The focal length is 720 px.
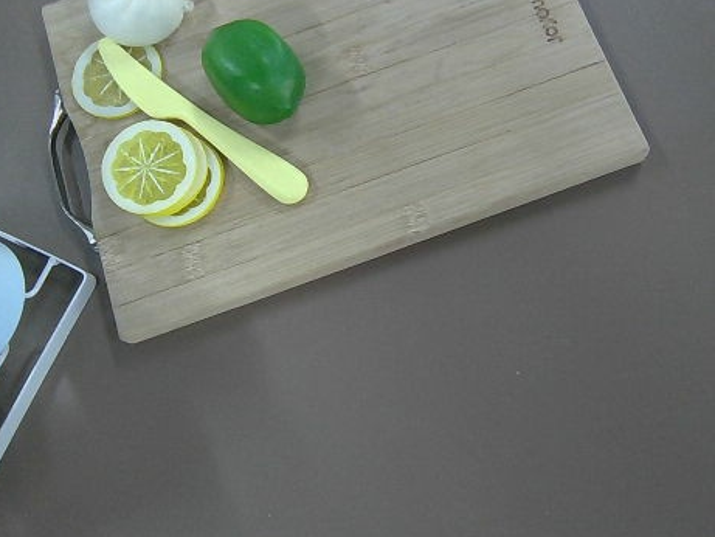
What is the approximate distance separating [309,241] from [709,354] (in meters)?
0.235

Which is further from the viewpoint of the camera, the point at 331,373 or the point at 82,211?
the point at 82,211

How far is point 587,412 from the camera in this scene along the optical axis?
15.71 inches

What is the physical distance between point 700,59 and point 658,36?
30mm

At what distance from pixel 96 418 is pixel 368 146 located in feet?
0.743

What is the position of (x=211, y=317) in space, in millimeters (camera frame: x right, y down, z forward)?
(-87, 29, 437)

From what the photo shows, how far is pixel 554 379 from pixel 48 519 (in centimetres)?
29.8

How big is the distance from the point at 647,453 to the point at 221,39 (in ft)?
1.069

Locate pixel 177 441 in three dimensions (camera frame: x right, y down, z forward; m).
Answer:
(-0.103, 0.099, 0.422)

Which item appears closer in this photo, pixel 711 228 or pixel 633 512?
pixel 633 512

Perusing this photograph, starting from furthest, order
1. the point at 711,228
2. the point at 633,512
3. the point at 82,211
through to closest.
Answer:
1. the point at 82,211
2. the point at 711,228
3. the point at 633,512

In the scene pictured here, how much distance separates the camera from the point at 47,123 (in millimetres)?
478

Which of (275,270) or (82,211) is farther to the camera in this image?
(82,211)

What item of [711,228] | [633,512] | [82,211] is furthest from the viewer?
[82,211]

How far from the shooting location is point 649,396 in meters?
0.397

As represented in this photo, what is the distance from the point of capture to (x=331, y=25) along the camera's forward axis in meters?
0.453

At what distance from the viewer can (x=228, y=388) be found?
0.426m

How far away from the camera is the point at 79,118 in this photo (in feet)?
1.500

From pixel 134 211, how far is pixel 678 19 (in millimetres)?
356

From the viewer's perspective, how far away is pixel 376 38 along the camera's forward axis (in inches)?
17.65

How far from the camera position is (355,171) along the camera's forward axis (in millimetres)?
430

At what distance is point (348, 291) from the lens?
43.1 cm

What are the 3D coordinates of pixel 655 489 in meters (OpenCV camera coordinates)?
(0.160, 0.119, 0.386)
